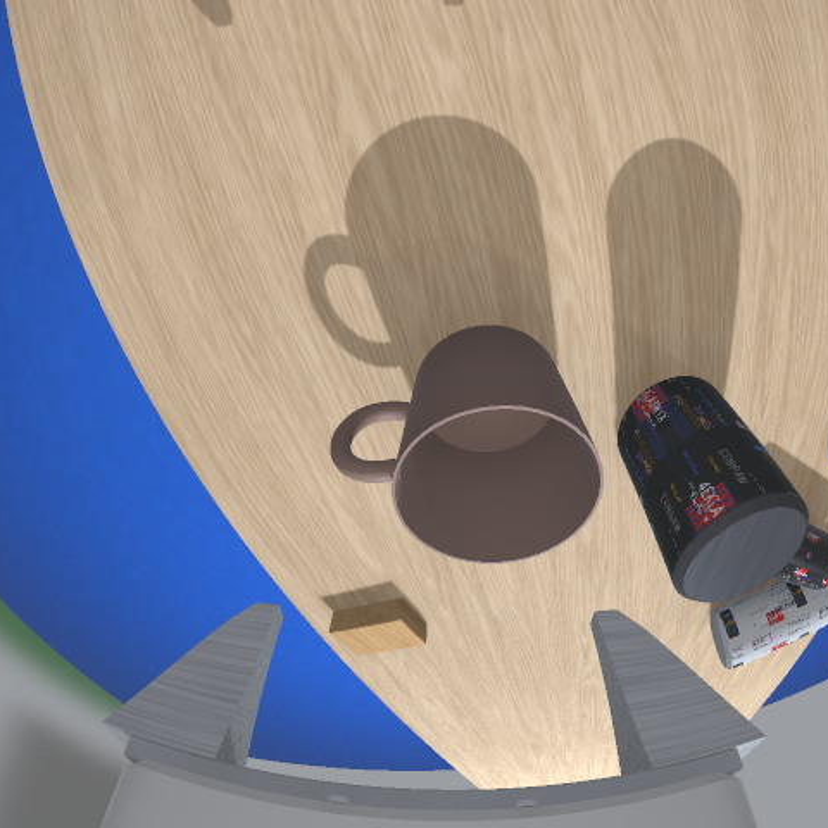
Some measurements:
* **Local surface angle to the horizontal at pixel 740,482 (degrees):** 90°
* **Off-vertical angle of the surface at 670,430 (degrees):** 0°
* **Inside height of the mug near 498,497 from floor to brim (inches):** 3 inches
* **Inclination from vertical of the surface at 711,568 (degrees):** 90°
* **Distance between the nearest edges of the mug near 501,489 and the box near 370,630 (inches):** 6 inches
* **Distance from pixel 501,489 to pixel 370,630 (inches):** 8 inches
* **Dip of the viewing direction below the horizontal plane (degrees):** 57°
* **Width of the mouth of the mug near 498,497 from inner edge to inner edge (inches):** 3 inches
